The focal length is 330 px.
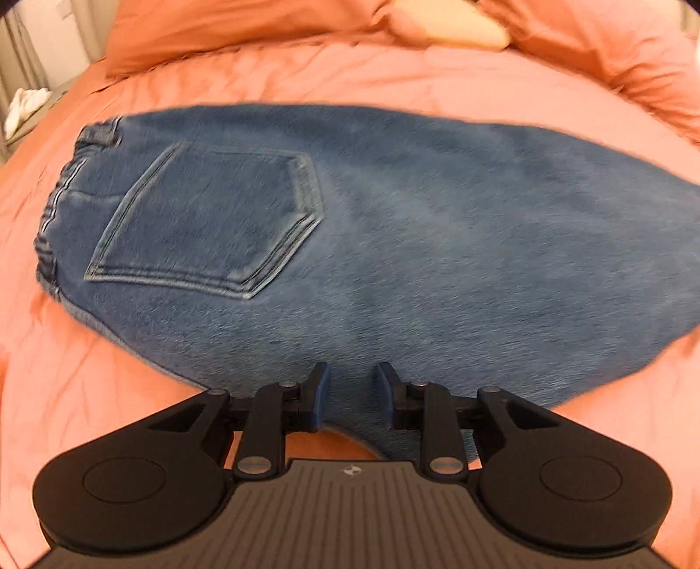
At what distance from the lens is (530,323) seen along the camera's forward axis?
0.147m

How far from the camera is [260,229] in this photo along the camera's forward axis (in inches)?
7.05

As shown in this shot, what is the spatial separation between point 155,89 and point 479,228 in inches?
19.48

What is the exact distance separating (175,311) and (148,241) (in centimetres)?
5.7

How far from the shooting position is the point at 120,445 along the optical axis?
5.4 cm

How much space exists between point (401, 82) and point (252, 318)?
1.066ft

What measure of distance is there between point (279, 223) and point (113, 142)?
17.7 centimetres

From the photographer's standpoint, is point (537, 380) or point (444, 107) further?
point (444, 107)

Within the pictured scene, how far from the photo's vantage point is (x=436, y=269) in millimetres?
162

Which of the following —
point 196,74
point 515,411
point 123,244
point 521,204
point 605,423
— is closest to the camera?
point 515,411

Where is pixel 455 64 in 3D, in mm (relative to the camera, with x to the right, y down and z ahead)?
(148, -318, 357)

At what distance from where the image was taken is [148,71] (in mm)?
416

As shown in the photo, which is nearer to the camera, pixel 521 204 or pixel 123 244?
pixel 123 244

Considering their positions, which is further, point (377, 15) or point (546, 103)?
point (377, 15)

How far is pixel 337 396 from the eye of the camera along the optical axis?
13.2 cm

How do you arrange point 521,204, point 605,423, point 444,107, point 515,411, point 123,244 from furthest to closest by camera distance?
point 444,107
point 521,204
point 123,244
point 605,423
point 515,411

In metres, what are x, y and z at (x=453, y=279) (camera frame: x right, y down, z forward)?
(0.053, -0.005, 0.159)

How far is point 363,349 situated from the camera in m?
0.143

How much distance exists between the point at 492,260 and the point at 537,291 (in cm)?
3.0

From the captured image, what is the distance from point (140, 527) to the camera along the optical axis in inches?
1.39

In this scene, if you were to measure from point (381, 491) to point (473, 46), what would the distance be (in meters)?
0.604

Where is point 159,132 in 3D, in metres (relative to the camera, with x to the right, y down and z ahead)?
(-0.161, -0.132, 0.213)

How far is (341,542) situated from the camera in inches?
1.60
